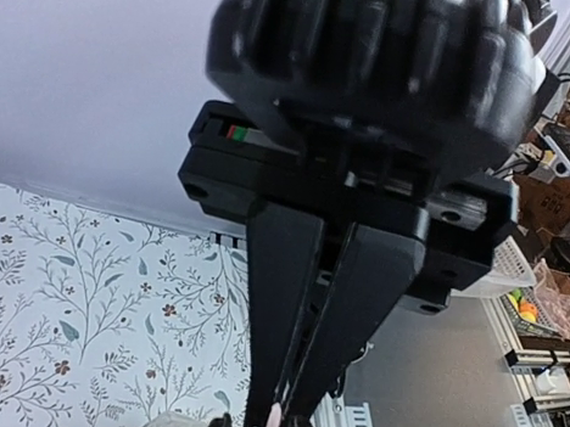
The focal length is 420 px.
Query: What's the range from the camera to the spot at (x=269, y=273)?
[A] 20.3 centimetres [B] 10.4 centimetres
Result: [B]
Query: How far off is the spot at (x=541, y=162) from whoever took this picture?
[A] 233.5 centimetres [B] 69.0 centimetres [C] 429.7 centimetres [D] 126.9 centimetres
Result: [B]
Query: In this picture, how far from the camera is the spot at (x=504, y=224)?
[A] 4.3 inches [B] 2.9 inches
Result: [A]
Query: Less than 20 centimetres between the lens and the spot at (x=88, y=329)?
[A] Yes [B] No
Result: [B]
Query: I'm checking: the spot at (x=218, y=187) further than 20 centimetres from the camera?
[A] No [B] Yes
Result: [A]
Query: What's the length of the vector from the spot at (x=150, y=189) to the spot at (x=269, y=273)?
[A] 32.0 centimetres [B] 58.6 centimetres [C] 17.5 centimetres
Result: [B]
